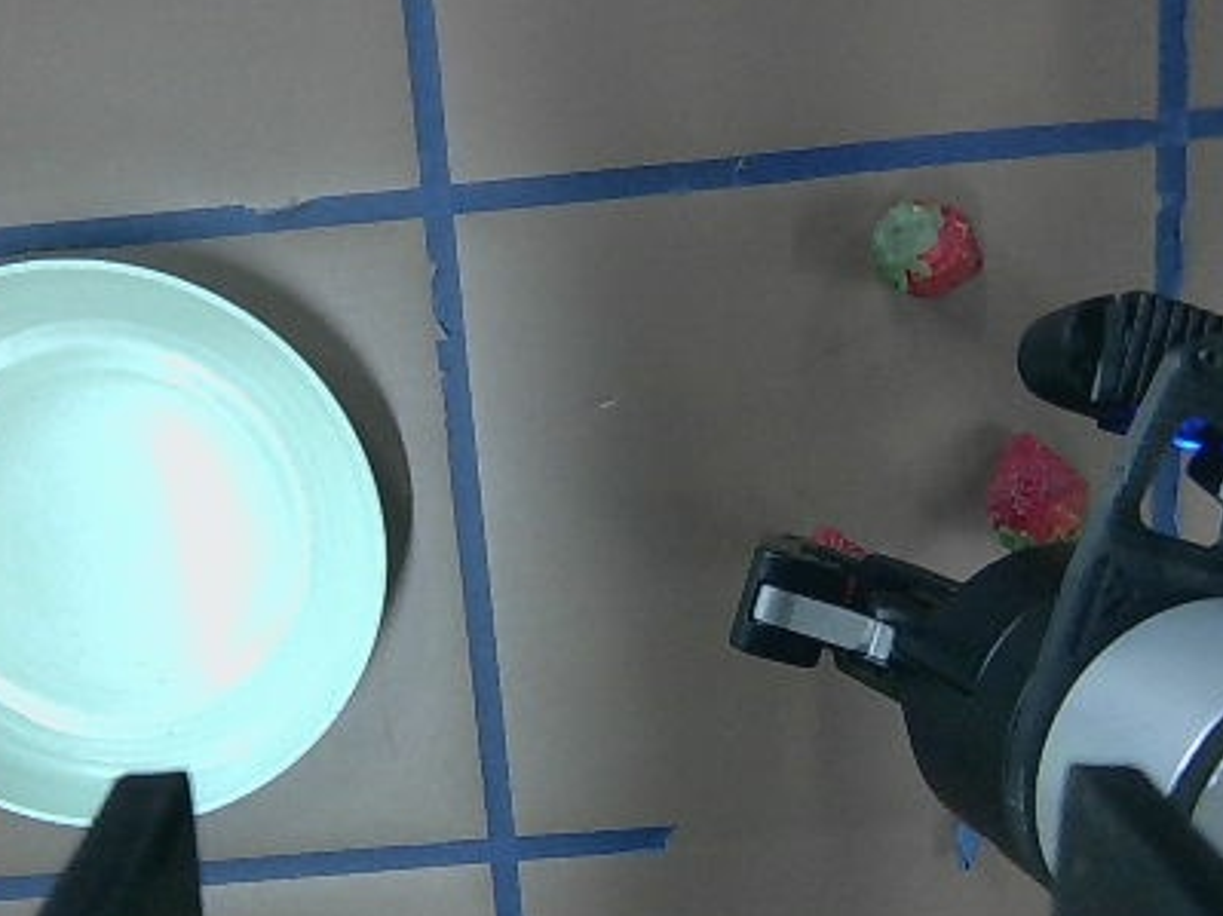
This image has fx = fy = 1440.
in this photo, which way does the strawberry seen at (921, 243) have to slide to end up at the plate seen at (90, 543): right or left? left
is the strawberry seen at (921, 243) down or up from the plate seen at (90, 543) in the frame up
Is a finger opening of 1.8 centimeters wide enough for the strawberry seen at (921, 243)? no
